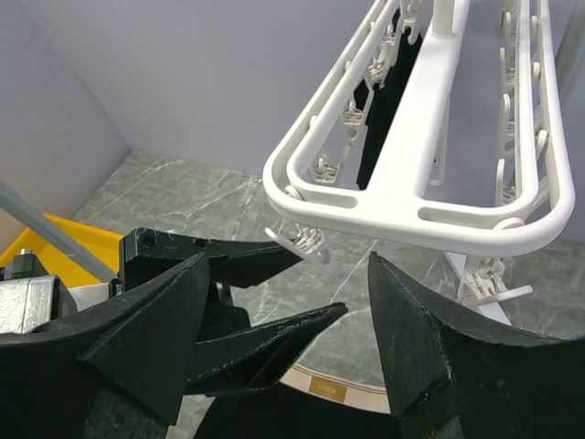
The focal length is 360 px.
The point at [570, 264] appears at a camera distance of 59.4 centimetres.
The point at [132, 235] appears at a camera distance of 21.9 centimetres.
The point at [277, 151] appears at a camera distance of 19.1 centimetres.
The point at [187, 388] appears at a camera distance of 18.9 centimetres.
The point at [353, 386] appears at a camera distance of 55.0 centimetres.
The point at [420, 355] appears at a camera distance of 8.2 centimetres.
